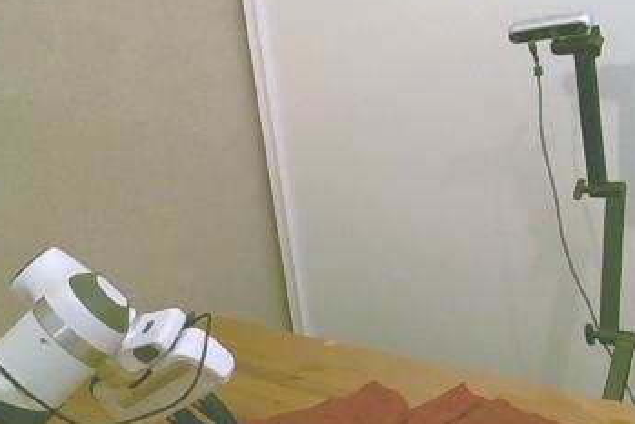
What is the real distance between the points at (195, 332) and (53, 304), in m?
0.176
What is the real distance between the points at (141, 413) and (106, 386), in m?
0.056
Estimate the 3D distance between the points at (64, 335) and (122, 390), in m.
0.195
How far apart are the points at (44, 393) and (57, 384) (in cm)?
1.5
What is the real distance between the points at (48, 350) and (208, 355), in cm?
18.6
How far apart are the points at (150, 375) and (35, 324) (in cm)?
17.3
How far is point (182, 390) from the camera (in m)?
0.879
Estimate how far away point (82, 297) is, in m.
0.741
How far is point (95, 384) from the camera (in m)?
0.935
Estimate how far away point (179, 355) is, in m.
0.835
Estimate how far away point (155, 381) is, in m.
0.885
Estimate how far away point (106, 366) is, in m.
0.846
